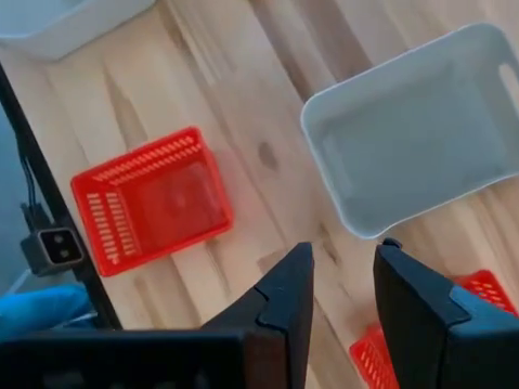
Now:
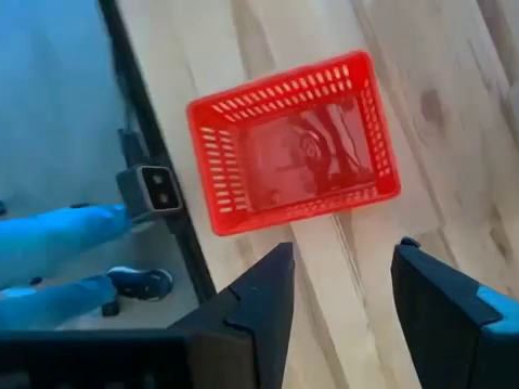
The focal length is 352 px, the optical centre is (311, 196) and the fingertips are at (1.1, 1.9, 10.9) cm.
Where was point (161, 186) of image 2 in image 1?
[62, 244]
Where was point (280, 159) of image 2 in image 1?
[157, 209]
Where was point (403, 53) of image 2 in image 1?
[241, 118]
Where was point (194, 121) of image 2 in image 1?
[78, 191]
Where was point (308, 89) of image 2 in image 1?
[164, 155]
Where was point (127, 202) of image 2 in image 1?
[30, 261]
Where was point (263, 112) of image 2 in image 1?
[139, 175]
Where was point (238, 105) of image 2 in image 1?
[114, 173]
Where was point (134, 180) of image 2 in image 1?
[37, 243]
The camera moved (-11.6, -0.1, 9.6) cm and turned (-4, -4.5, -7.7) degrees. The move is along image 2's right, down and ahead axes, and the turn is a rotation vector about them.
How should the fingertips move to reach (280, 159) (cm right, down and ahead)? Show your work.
In image 1: (157, 209)
Lens distortion: small
With the camera's turn undone = (157, 209) rotated by (4, 4.5, 7.7) degrees = (190, 166)
Shift in x = 190 − 280 = -90 px
Pixels from centre = 190 − 311 = -121 px
Depth = (focal length × move right − pixels from centre × move ahead) ÷ shift = (352 × (-11.6) − (-121) × 9.6) ÷ (-90) = (-4083.2 − (-1161.6)) ÷ (-90) = -2921.6 ÷ (-90) = 32.5 cm
Right of the camera = (x − centre x) × depth ÷ focal length = (280 − 311) × 32.5 ÷ 352 = -2.9 cm
Down from the camera = (y − centre y) × depth ÷ focal length = (159 − 196) × 32.5 ÷ 352 = -3.4 cm
Offset = (right, down, depth) − fingertips = (-2.9, -3.4, 32.5) − (1.1, 1.9, 10.9) = (-4.0, -5.3, 21.6) cm
Between the fingers? no
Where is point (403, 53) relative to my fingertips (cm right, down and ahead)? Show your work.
In image 1: (241, 118)
Lens distortion: small
With the camera's turn undone = (241, 118) rotated by (4, 4.5, 7.7) degrees = (281, 86)
Shift in x = 281 − 403 = -122 px
Pixels from centre = 281 − 311 = -30 px
Depth = (focal length × move right − pixels from centre × move ahead) ÷ shift = (352 × (-11.6) − (-30) × 9.6) ÷ (-122) = (-4083.2 − (-288)) ÷ (-122) = -3795.2 ÷ (-122) = 31.1 cm
Right of the camera ≈ 8.2 cm
Down from the camera ≈ -12.8 cm
Offset = (right, down, depth) − fingertips = (8.2, -12.8, 31.1) − (1.1, 1.9, 10.9) = (7.1, -14.7, 20.2) cm
Between the fingers? no
